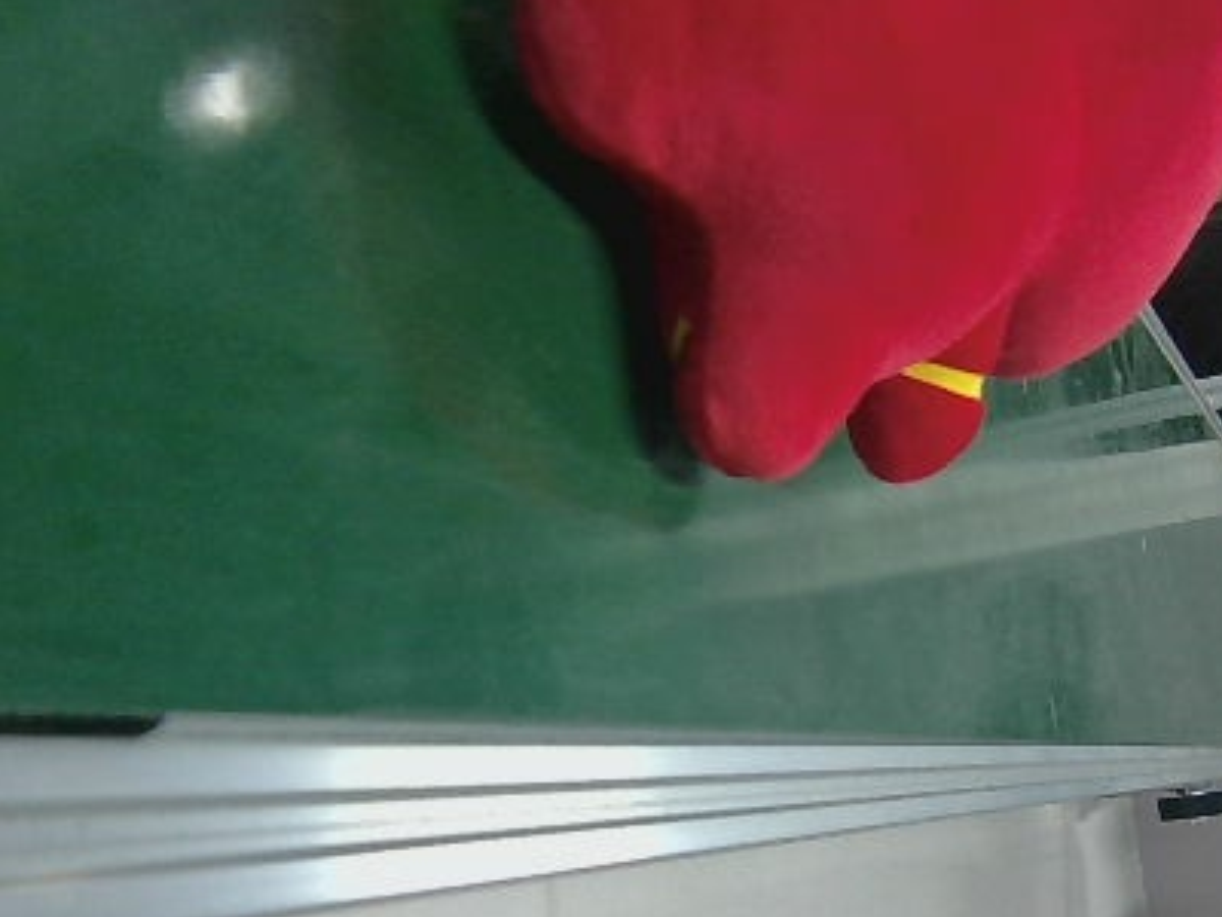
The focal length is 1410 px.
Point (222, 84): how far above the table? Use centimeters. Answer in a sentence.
Relative to the table, the height of point (222, 84) is 0.0 cm.
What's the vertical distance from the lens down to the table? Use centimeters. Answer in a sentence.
The lens's height over the table is 10.9 cm.
